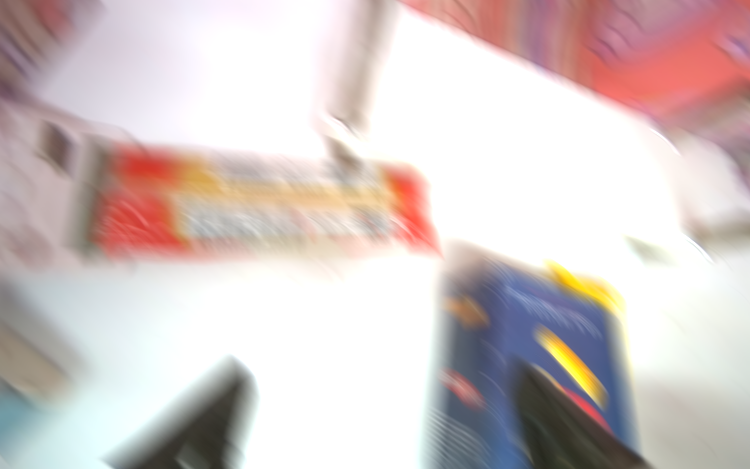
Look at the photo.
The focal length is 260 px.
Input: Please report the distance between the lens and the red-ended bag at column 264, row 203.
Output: Somewhere near 23.6 centimeters.
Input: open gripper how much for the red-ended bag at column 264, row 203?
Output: 8.1 centimeters
